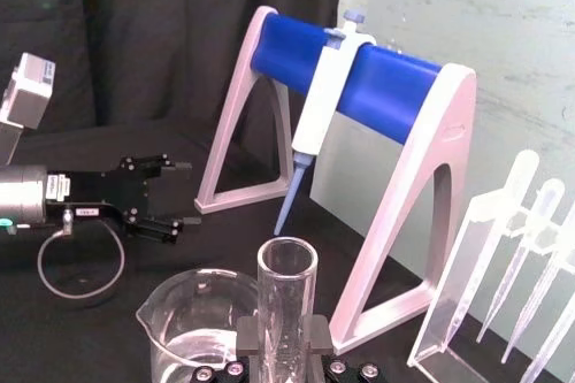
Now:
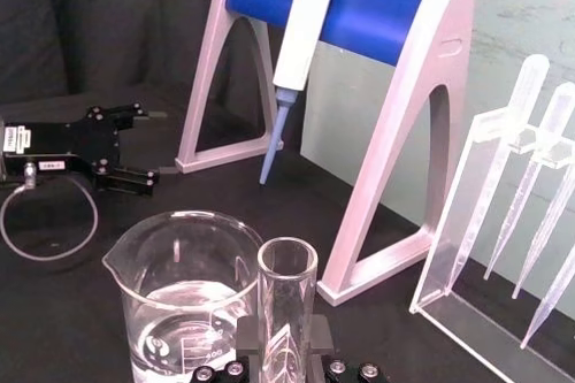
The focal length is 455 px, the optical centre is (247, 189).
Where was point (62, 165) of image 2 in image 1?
[96, 212]
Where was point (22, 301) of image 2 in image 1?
[52, 335]
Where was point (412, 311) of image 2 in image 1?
[409, 364]
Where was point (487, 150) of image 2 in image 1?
[481, 229]
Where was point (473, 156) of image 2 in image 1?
[470, 233]
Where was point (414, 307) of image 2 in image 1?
[412, 361]
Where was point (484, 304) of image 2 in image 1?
[477, 363]
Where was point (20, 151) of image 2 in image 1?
[60, 199]
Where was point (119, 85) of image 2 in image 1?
[143, 119]
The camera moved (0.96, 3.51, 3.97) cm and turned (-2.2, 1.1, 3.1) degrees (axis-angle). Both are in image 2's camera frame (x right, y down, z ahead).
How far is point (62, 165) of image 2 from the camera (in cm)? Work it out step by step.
In image 1: (96, 212)
Lens distortion: small
Corrected for the turn = (96, 212) rotated by (2.2, -1.1, -3.1) degrees = (87, 203)
Parallax in y = 203 − 165 = 38 px
Pixels from centre = 203 − 189 = 14 px
Depth = (focal length × move down − pixels from centre × move ahead) / parallax = (455 × 3.51 − 14 × 3.97) / 38 = (1597.05 − 55.58) / 38 = 1541.47 / 38 = 40.6 cm
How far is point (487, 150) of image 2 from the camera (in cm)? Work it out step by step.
In image 1: (481, 229)
Lens distortion: small
Corrected for the turn = (481, 229) rotated by (2.2, -1.1, -3.1) degrees = (471, 199)
Parallax in y = 199 − 150 = 49 px
Pixels from centre = 199 − 189 = 10 px
Depth = (focal length × move down − pixels from centre × move ahead) / parallax = (455 × 3.51 − 10 × 3.97) / 49 = (1597.05 − 39.7) / 49 = 1557.35 / 49 = 31.8 cm
